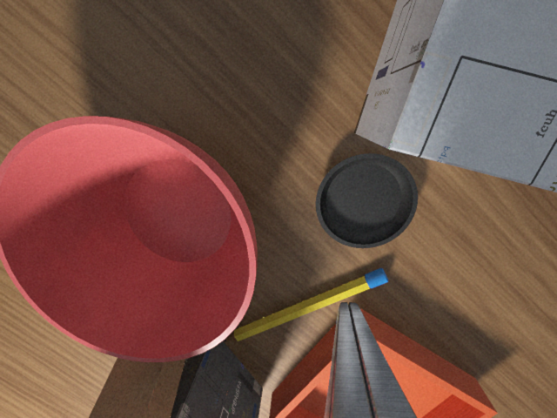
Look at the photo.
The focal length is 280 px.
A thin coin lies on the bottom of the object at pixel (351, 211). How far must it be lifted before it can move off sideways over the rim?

0.008 metres.

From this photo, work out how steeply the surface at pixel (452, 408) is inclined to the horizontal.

90°.

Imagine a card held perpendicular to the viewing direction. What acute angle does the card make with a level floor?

20°.

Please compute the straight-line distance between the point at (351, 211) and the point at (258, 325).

0.106 metres.

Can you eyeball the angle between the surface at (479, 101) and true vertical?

90°.

